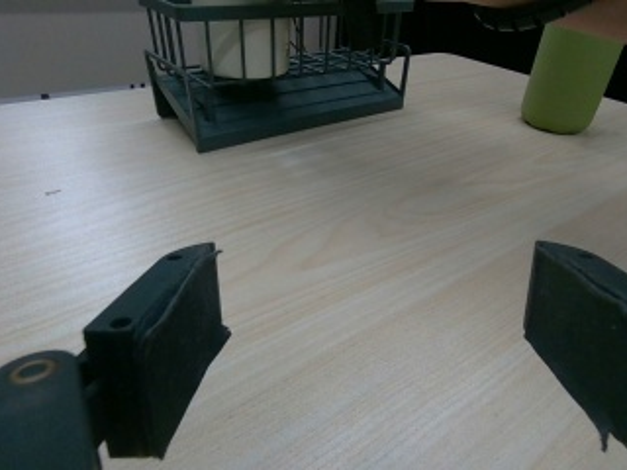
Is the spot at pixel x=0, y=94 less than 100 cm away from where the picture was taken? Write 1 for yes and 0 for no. 0
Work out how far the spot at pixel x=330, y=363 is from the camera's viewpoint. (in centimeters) 18.2 cm.
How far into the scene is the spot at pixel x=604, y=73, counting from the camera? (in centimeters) 38.0 cm.
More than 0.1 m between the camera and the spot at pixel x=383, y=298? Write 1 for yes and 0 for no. 1
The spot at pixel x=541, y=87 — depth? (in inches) 16.0 in.
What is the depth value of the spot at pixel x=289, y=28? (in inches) 13.6 in.
